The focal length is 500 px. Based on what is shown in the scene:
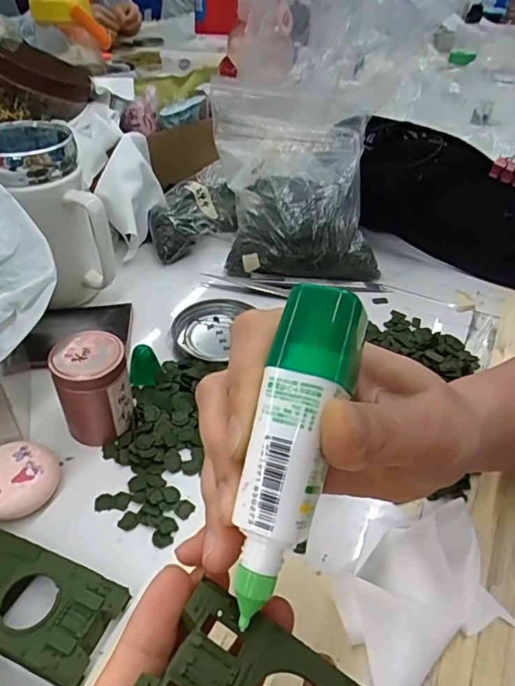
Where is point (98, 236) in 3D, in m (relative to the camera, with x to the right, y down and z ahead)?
(-0.126, -0.084, 0.395)

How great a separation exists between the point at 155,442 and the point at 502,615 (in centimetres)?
22.0

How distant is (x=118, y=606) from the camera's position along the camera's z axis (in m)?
0.24

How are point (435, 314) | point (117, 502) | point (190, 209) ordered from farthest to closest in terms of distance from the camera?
point (190, 209), point (435, 314), point (117, 502)

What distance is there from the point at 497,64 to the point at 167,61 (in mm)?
832

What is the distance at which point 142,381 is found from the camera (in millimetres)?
374

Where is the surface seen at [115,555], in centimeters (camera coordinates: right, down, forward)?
(-7.9, 11.9, 27.9)

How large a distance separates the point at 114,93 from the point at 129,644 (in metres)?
0.54

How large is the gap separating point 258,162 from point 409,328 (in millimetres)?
221

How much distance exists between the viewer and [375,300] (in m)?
0.47

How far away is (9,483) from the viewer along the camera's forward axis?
11.13 inches

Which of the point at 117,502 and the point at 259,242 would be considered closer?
the point at 117,502

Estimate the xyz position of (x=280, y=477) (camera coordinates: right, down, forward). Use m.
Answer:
(0.007, 0.038, 0.139)

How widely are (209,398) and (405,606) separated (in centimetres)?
16.0

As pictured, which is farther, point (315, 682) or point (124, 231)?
point (124, 231)

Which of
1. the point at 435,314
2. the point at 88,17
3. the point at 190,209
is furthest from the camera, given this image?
the point at 88,17

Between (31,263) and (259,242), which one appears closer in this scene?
(31,263)

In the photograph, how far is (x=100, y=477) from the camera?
1.032 ft

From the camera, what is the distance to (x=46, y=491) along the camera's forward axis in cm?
29.0

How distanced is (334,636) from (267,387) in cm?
17.4

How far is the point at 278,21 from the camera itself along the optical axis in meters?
0.73

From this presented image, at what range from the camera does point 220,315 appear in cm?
44.0

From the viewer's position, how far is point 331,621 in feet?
0.83
